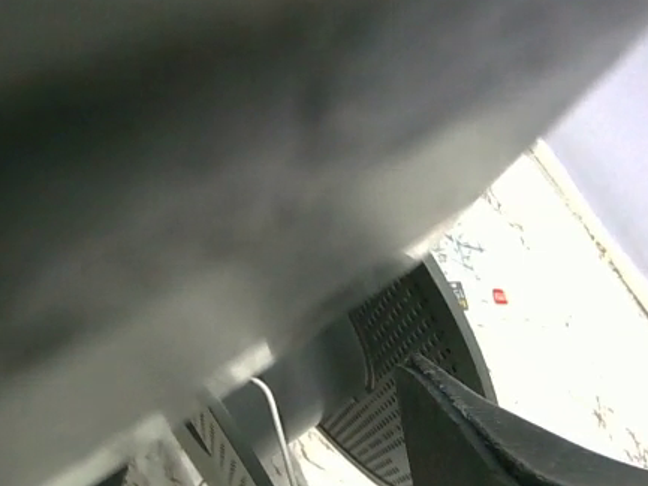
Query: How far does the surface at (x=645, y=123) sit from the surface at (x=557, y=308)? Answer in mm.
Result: 188
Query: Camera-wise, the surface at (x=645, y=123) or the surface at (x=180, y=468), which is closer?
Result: surface at (x=180, y=468)
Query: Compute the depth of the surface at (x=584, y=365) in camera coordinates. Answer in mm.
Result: 467
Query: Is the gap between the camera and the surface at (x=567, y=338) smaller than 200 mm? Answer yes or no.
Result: No.
